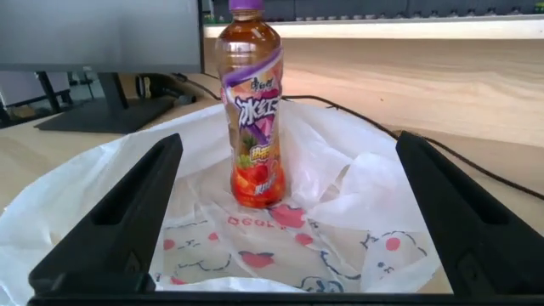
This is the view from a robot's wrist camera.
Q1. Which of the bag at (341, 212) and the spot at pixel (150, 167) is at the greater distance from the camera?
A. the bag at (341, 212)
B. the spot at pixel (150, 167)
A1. A

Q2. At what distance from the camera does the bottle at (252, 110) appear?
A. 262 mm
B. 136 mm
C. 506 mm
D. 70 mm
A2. A

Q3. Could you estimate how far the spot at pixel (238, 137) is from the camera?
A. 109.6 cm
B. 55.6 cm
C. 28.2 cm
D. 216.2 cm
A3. C

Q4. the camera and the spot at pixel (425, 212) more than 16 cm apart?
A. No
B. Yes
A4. A

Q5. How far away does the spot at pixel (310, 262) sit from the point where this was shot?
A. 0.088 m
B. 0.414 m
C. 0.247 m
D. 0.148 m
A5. C

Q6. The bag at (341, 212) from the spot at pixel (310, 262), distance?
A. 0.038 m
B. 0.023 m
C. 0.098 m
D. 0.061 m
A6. D

